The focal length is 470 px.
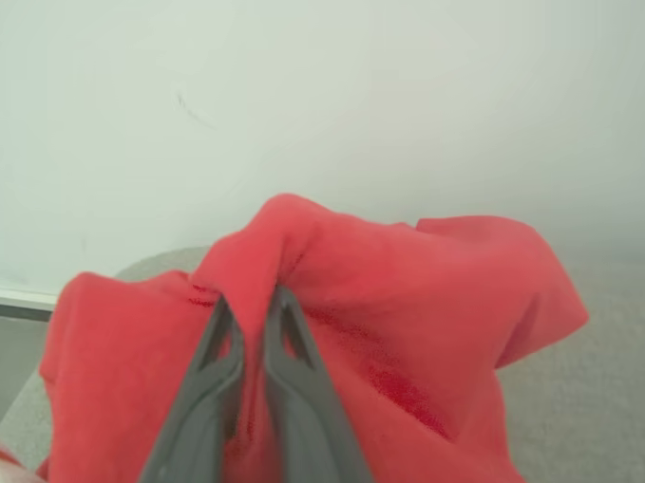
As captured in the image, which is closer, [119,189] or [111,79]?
[111,79]

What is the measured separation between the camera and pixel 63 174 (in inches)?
16.42

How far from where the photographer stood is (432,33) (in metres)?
0.319

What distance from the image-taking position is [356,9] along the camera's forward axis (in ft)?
1.031

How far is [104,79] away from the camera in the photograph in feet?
1.173

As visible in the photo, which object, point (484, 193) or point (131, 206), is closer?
point (484, 193)

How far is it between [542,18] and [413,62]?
0.251ft

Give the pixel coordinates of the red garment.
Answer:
(419, 335)

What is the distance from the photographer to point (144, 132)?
383 millimetres

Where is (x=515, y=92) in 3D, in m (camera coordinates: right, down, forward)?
(0.127, -0.098, 0.336)

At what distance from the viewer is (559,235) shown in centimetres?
39.7

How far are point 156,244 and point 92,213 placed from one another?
7.2 centimetres

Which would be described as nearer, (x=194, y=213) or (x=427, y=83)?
(x=427, y=83)

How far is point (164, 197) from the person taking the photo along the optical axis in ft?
1.382

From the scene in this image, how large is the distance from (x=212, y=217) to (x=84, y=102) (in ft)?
0.485

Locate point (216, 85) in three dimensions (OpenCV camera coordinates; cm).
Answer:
(-8.1, -11.9, 35.3)

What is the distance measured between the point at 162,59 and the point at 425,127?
7.92 inches

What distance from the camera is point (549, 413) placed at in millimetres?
191
